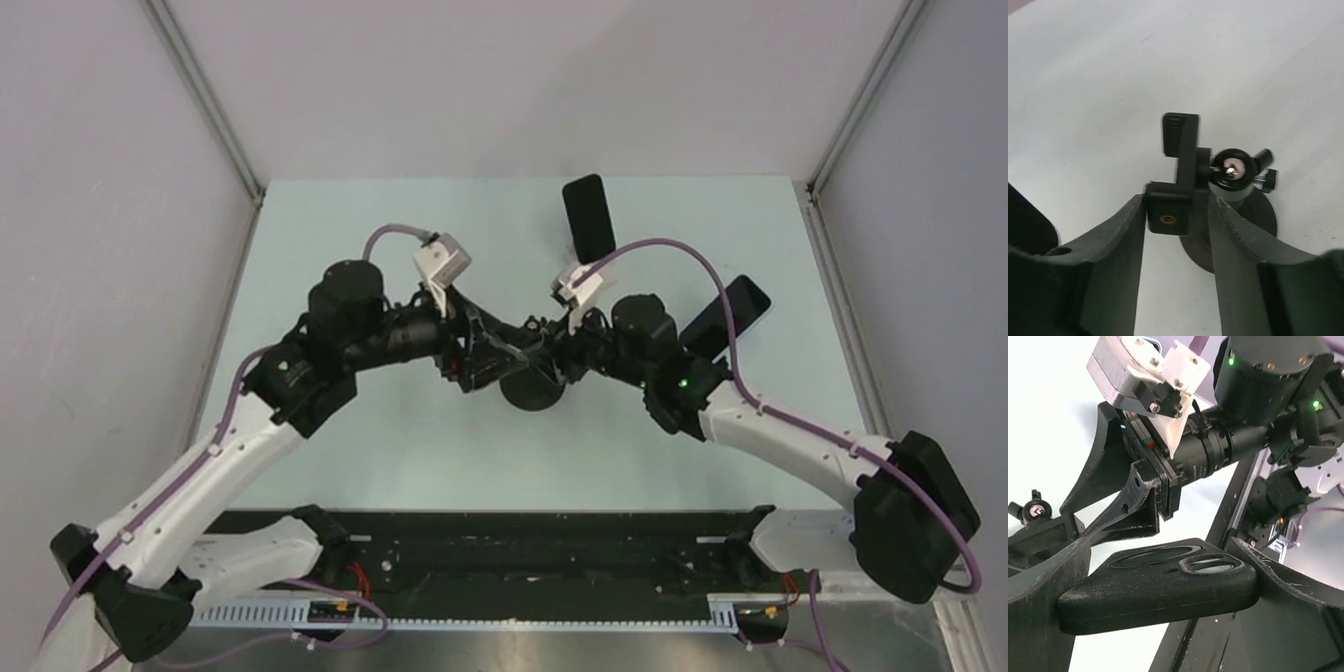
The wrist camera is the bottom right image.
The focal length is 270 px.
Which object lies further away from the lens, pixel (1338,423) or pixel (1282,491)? pixel (1282,491)
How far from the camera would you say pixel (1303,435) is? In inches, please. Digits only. 9.4
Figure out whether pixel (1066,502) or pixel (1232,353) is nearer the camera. pixel (1232,353)
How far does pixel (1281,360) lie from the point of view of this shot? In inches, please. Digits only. 6.9
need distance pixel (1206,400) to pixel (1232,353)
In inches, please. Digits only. 23.8
